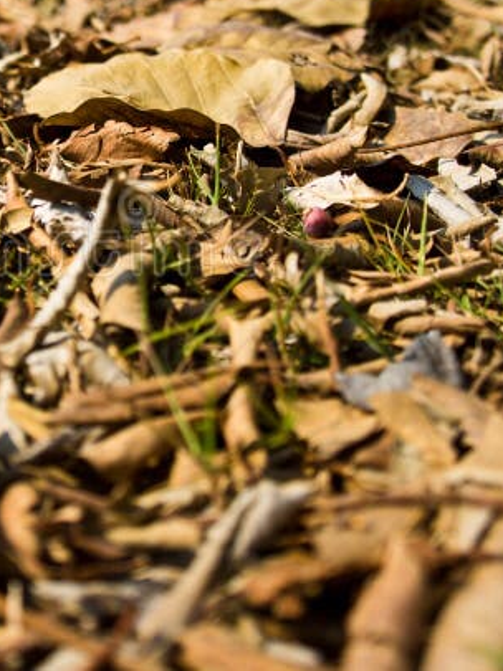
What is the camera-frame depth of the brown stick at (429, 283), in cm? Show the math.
Opposite edges: (347, 300), (496, 265)
Physical span parallel to the image plane ≈ 4.2 cm
Span in the image = √((496 − 347)² + (300 − 265)²) = 153 px
Focal length ≈ 1770 px
Distance = focal length × physical span ÷ span in the image = 1770 × 4.2 ÷ 153 = 48.6 cm
